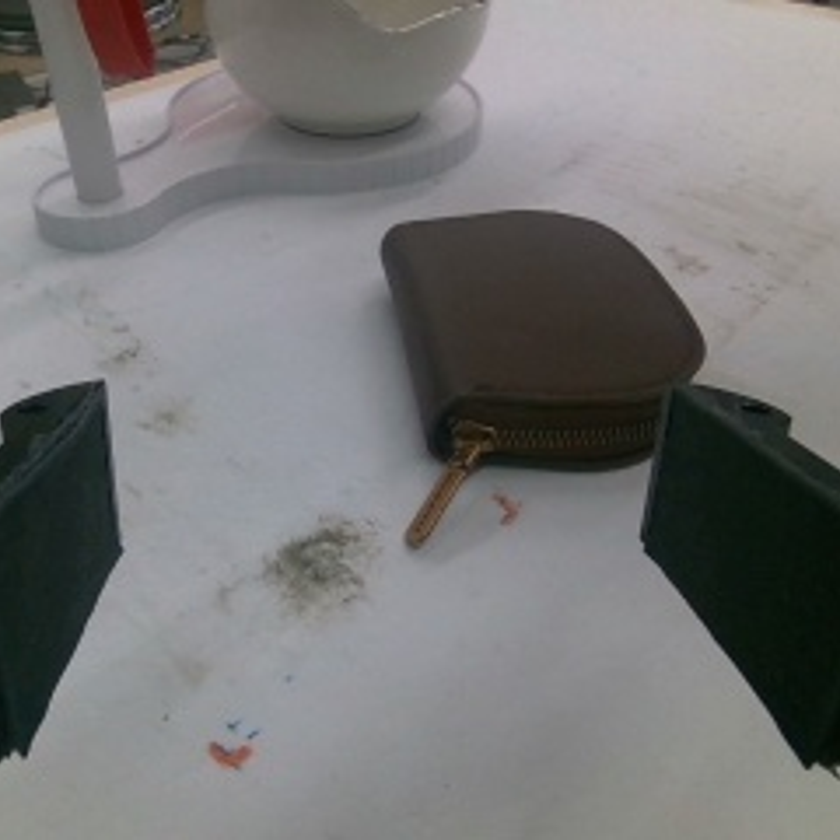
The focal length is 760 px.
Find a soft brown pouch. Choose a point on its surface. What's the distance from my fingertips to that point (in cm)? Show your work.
Where the fingertips would meet: pixel (380, 470), depth ≈ 11.4 cm
Soft brown pouch: pixel (554, 341), depth ≈ 22.5 cm
Forward = object depth − fingertip depth = 22.5 − 11.4 = 11.1 cm
Right of the fingertips ≈ 6.1 cm
Down from the fingertips ≈ -3.1 cm
Straight-line distance = √(forward² + right² + down²) = √(11.1² + 6.1² + (-3.1)²) = 13.0 cm
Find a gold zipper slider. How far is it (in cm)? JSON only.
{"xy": [470, 435], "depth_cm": 21.1}
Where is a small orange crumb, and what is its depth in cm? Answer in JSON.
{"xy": [229, 757], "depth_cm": 16.1}
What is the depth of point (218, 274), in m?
0.31
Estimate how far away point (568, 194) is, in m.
0.36
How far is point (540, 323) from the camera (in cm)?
23.2
